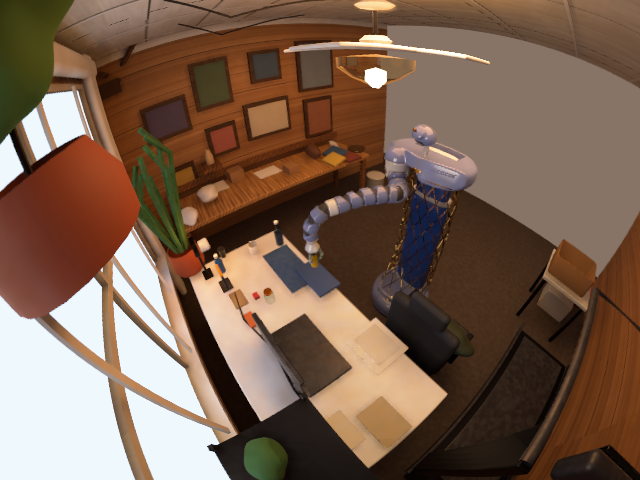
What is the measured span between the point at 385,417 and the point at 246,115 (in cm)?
327.4

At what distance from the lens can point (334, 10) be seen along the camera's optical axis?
203.8cm

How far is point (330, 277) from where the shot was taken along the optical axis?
1819mm

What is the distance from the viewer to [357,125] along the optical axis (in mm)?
4042

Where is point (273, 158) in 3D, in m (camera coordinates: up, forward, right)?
(1.149, 3.472, -0.655)

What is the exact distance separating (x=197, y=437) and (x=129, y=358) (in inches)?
19.26

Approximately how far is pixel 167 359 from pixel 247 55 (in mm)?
3102

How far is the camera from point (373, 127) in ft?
14.04

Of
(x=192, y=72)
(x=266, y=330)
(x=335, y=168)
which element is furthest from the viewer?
(x=335, y=168)

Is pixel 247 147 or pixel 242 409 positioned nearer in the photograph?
pixel 242 409

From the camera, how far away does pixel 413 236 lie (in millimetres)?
2061

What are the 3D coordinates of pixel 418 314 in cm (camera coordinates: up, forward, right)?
(-40.5, 129.1, 53.5)

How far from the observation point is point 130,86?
6.043ft

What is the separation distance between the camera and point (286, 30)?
247.5 centimetres

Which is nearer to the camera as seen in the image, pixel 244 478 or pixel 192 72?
pixel 244 478

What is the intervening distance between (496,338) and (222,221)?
370.3cm

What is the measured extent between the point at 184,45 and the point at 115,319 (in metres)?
2.75

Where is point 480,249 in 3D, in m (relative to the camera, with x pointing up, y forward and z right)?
(-0.126, 2.966, 2.130)

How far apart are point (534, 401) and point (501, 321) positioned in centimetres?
98.7

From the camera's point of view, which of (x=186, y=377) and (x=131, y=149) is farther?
(x=131, y=149)

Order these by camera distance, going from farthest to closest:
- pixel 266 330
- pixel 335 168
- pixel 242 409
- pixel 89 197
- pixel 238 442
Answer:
pixel 335 168 > pixel 242 409 > pixel 266 330 > pixel 238 442 > pixel 89 197

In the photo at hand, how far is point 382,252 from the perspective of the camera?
3053mm

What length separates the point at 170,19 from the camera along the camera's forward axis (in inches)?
48.09
